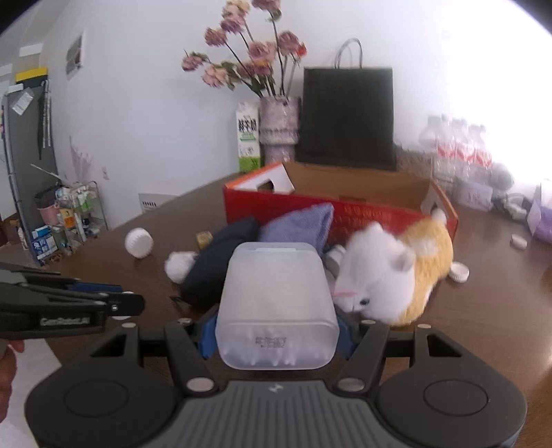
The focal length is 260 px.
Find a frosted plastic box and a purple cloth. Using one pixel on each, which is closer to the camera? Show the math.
Frosted plastic box: at (276, 321), depth ≈ 10.8 cm
Purple cloth: at (309, 226), depth ≈ 24.7 cm
Depths: 10.8 < 24.7
Closer: frosted plastic box
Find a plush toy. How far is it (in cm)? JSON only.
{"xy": [386, 280], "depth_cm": 16.5}
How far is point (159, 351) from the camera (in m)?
0.084
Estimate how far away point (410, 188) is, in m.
0.456
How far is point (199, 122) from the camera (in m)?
0.928
